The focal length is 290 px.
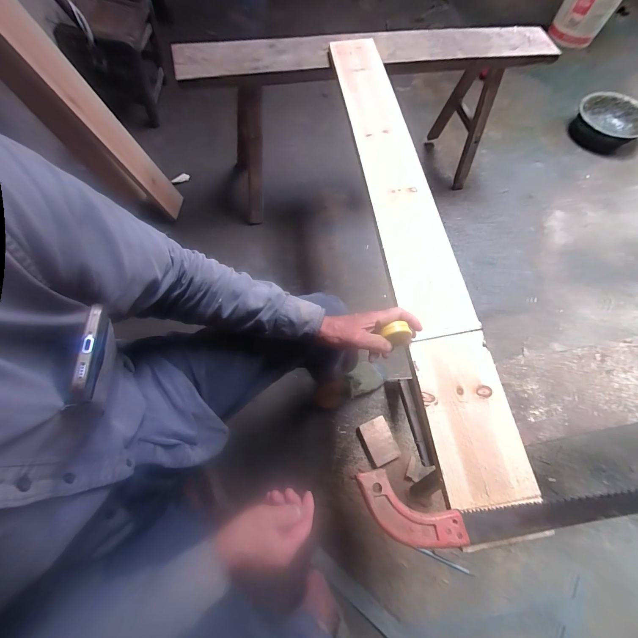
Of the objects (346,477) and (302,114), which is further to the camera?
(302,114)

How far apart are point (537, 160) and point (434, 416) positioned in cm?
166.4

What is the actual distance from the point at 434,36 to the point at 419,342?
102.6 centimetres

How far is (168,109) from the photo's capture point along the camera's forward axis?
4.435 feet

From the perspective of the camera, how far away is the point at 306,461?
34.79 inches

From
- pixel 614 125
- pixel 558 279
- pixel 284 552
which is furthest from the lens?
pixel 614 125

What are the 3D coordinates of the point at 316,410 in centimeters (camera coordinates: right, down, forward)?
(-0.7, 29.0, 92.0)

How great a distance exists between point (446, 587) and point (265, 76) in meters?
1.428

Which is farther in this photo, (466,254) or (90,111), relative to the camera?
(466,254)

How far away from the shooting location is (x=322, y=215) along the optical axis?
1207mm

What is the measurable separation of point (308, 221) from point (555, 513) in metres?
1.095

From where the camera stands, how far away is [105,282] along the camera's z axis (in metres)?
0.268

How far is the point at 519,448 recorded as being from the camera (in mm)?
427

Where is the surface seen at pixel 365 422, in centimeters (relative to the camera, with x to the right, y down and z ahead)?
(14.1, 31.5, 88.7)

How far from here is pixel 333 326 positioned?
1.367 ft

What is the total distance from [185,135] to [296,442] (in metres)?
1.476

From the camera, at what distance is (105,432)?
32.7 centimetres

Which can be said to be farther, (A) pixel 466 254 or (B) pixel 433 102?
(B) pixel 433 102

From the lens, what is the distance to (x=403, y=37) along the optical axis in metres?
0.903

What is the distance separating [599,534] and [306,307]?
103.2 cm

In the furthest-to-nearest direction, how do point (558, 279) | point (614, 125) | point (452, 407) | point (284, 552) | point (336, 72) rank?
point (614, 125)
point (558, 279)
point (336, 72)
point (452, 407)
point (284, 552)

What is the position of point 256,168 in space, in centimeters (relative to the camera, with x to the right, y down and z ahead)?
(-21.2, -50.8, 98.0)

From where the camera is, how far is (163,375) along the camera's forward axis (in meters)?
0.464
